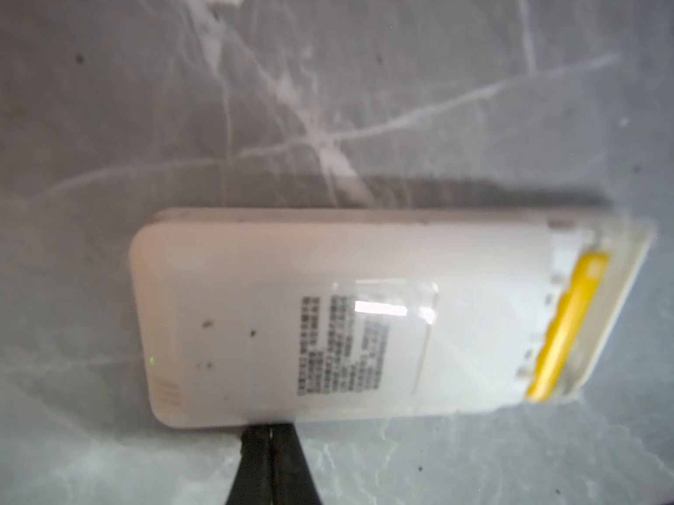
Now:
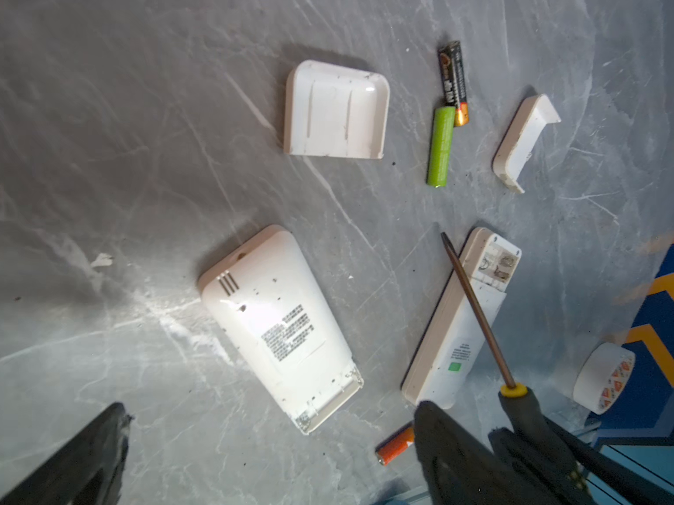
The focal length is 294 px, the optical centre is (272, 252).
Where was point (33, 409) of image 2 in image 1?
[112, 289]
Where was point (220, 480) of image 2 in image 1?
[377, 482]
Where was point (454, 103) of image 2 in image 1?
out of view
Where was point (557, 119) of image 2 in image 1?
out of view
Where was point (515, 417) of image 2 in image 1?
moved
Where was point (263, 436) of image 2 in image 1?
[461, 431]
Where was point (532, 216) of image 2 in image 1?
out of view
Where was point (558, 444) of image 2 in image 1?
moved
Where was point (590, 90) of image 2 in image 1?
out of view
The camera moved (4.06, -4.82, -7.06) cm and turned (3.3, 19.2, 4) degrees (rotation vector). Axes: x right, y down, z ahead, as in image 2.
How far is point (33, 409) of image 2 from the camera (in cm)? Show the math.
Same point in image 1: (112, 289)
Lens distortion: small, but non-square pixels can throw off triangulation
Depth by eye ~ 13.0 cm
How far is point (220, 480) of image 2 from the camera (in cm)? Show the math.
Same point in image 1: (377, 482)
Lens distortion: small, but non-square pixels can throw off triangulation
Depth by eye ~ 18.6 cm
